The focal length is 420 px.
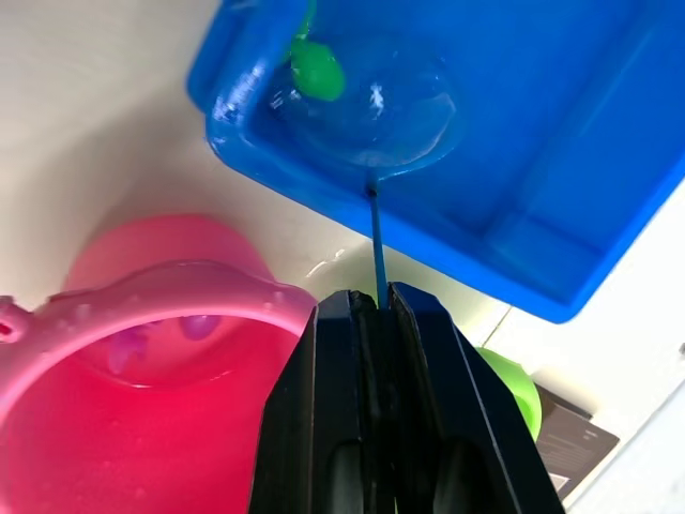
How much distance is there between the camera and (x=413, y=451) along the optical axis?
6.1 cm

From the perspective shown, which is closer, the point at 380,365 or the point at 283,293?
the point at 380,365

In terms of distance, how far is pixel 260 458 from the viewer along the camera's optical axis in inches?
2.26

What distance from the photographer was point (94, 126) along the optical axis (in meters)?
0.163

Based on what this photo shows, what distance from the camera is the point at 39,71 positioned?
5.90 inches

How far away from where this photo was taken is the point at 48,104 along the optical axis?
155mm

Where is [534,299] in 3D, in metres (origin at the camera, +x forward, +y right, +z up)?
(0.209, 0.096, -0.023)

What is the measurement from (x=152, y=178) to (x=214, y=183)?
0.026 metres

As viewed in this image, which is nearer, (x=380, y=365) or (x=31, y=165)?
(x=380, y=365)

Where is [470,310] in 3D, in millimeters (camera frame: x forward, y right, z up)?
(269, 82, -36)

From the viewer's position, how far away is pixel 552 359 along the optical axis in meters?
0.358

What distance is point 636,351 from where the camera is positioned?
1.356ft

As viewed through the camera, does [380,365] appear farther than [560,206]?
No

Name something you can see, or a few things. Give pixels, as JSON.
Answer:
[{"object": "small round net", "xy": [375, 112]}]

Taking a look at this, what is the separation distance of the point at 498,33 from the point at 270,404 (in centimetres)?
20.7

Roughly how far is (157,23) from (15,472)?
0.156 metres

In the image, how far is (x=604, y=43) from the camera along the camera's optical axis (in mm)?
220

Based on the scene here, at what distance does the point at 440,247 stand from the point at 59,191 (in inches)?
6.18
